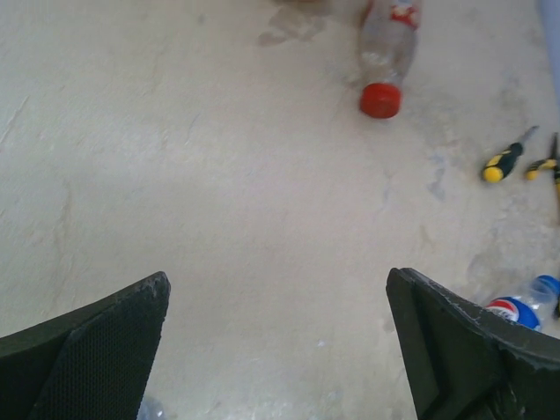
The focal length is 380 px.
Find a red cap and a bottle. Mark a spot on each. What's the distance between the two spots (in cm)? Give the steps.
Red cap: at (380, 94), depth ≈ 37.1 cm
Bottle: at (391, 21), depth ≈ 37.9 cm
Gap in the image plane ≈ 7.8 cm
Depth gap = 37.9 − 37.1 = 0.8 cm
Total distance = √(gap in the image plane² + depth gap²) = √(7.8² + 0.8²) = 7.8 cm
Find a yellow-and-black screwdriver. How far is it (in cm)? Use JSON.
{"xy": [497, 169], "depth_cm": 46.7}
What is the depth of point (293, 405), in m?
0.294
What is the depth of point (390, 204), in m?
0.392
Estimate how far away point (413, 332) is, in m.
0.122
